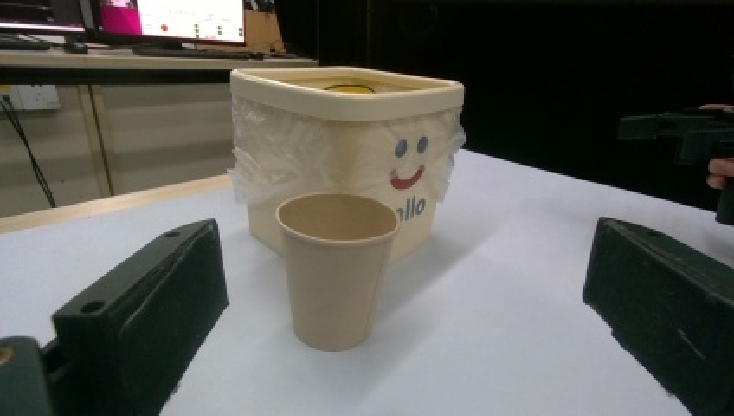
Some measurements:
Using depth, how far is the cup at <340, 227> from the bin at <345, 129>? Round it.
about 7 centimetres
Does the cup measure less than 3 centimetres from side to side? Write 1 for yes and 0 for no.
0
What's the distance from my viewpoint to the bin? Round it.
about 24 centimetres
